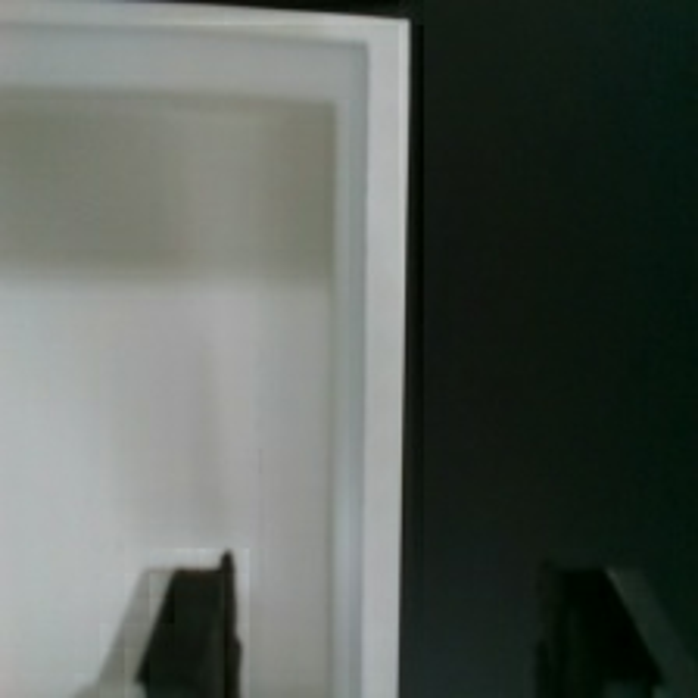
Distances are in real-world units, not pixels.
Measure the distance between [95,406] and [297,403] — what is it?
0.239ft

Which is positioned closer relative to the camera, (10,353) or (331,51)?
(331,51)

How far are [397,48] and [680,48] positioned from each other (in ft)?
0.369

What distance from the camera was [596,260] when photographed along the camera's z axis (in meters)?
0.187

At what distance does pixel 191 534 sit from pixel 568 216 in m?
0.156

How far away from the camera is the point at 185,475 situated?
0.183 metres

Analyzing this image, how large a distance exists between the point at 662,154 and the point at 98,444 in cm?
21.7

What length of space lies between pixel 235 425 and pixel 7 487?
0.272ft

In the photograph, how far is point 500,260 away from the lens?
0.607ft

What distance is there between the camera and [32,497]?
0.180m

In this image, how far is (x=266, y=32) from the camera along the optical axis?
149 millimetres

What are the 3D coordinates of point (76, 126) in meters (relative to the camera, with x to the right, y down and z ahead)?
(-0.094, -0.041, 0.168)

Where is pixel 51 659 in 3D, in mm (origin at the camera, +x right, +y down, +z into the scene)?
(-113, 67, 185)

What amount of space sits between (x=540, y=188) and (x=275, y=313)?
0.101m

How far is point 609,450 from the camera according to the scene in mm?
193

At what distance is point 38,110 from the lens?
0.165 meters

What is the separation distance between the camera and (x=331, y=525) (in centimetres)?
18.4

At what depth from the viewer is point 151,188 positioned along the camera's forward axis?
0.172 metres

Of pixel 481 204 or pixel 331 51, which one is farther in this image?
pixel 481 204

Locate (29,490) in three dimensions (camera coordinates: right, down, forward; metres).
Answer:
(-0.118, 0.030, 0.180)

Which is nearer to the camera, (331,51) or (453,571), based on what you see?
(331,51)
